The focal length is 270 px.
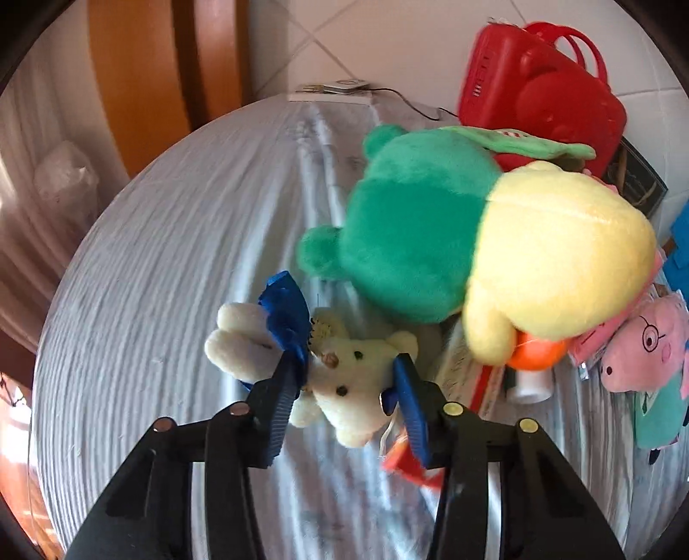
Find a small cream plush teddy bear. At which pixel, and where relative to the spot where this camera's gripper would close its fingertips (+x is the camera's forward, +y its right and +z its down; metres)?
[349,379], offset (-0.024, 0.003, 0.002)

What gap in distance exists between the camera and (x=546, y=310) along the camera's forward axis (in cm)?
7.7

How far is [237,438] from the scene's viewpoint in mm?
62

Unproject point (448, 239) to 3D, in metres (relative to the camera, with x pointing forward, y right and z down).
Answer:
(0.109, 0.047, -0.023)

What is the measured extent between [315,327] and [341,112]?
0.384m

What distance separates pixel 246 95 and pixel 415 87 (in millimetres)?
361

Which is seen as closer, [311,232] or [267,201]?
[311,232]

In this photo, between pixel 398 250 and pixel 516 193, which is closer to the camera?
pixel 516 193

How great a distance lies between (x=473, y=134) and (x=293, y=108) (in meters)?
0.322

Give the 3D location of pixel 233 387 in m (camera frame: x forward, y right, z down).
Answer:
(0.145, -0.067, 0.058)

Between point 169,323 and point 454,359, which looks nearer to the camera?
point 454,359

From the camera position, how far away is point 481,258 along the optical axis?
0.324 feet

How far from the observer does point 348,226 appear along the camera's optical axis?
13.9 cm

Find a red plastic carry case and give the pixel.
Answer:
(543, 95)

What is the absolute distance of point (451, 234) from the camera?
0.108m

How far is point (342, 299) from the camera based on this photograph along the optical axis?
6.91 inches

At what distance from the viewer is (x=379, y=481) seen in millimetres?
121

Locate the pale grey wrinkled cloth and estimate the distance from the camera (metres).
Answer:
(151, 280), 0.180 metres

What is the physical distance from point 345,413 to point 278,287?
2.54 inches

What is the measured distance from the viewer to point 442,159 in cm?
11.2
